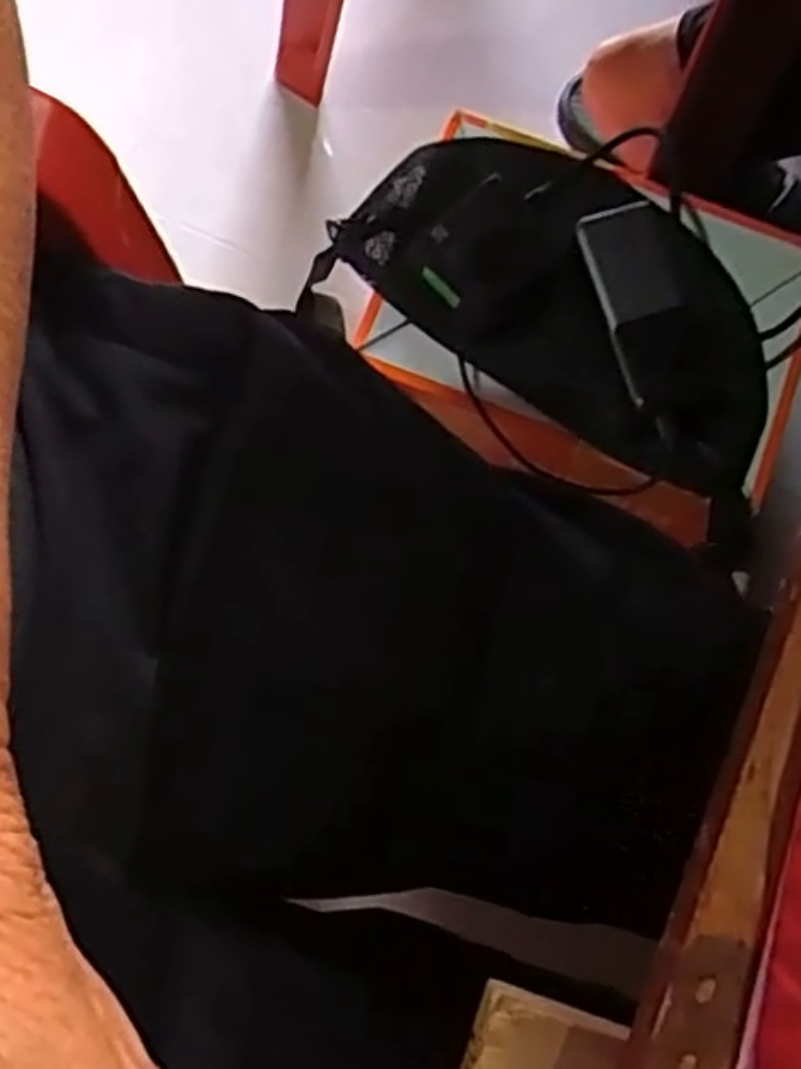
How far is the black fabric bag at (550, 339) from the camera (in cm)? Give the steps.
Edge pixels: (393, 169), (766, 421)
Actual size ≈ 28.2 cm
Size in the image = √((766 − 393)² + (421 − 169)²) = 450 px
Focal length ≈ 1030 px
Distance from the camera = focal length × actual size ÷ size in the image = 1030 × 28.2 ÷ 450 = 64.5 cm
